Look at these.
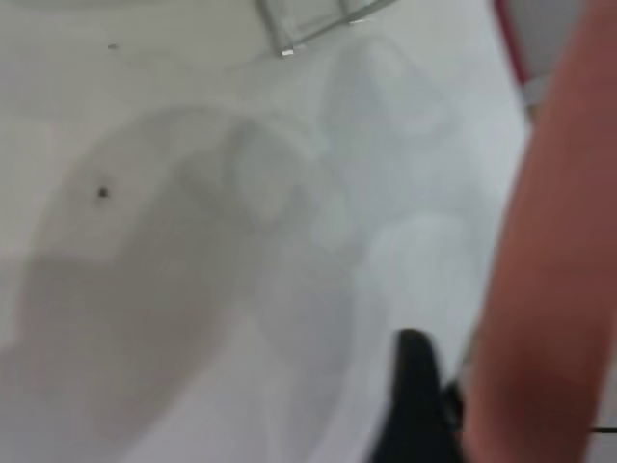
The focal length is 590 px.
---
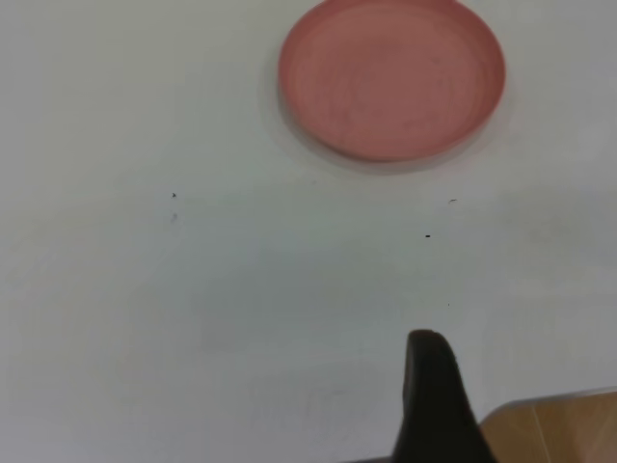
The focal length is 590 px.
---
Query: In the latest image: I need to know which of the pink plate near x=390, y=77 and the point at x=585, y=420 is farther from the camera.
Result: the pink plate near x=390, y=77
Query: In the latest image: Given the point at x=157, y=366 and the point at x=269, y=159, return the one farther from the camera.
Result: the point at x=269, y=159
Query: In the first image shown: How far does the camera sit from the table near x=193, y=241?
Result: 27.5 cm
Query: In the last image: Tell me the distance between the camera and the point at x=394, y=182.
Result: 49.1 cm
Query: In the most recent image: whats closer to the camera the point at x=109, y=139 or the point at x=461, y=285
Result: the point at x=461, y=285
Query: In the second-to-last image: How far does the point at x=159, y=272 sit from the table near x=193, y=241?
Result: 2.4 cm
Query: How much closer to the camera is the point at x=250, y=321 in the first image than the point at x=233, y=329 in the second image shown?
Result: 14.3 cm
